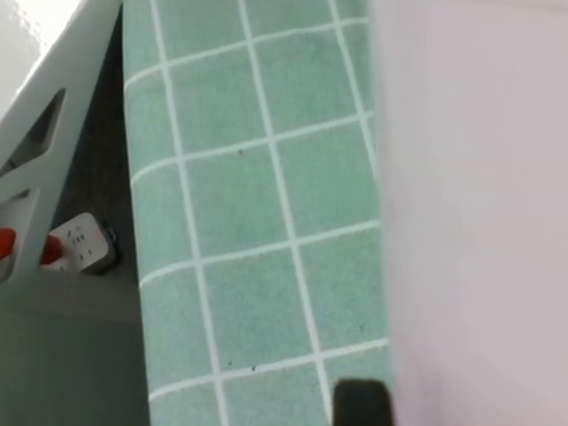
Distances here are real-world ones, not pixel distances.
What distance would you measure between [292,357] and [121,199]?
98.1 cm

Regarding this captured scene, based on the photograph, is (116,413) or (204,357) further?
(116,413)

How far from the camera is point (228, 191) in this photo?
371 mm

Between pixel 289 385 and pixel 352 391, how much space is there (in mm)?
234

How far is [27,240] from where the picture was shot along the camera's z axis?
1.769ft

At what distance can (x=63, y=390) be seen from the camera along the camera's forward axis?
0.630 m

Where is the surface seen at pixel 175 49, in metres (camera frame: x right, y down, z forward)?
(-0.049, -0.074, 0.399)

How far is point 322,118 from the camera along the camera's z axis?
37.7 cm

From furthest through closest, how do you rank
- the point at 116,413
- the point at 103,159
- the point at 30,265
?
the point at 103,159 > the point at 116,413 > the point at 30,265

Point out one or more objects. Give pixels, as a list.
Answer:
- cup [562, 232]

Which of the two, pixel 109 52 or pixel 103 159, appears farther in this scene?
pixel 103 159

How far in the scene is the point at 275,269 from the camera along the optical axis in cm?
35.7

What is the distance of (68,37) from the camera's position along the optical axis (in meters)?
0.429

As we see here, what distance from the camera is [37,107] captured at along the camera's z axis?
0.454 metres

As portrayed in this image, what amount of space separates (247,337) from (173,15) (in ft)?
0.508

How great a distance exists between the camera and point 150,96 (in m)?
0.394

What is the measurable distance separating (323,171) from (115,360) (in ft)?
1.368

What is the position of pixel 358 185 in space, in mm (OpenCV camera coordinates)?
(31, -11, 364)
